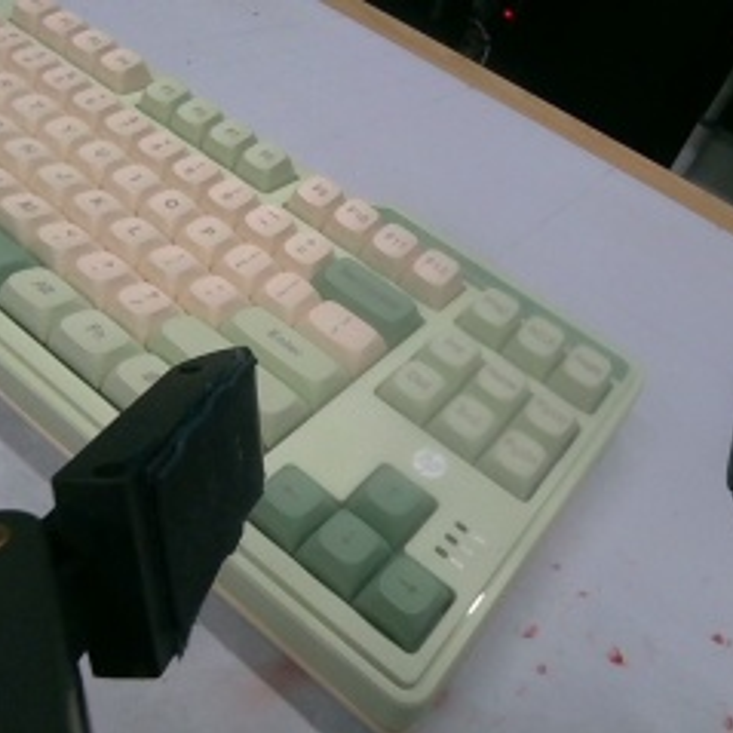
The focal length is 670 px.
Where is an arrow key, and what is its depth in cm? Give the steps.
Pixel: (354, 538)
Edges: (321, 578), (371, 528)
Span in the image = √((371 − 321)² + (578 − 528)²) = 71 px
Real span ≈ 1.7 cm
Distance from the camera = focal length × real span / span in the image = 670 × 1.7 / 71 = 16.0 cm
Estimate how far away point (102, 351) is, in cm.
18.4
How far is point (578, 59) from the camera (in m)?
1.725
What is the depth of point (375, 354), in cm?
21.5
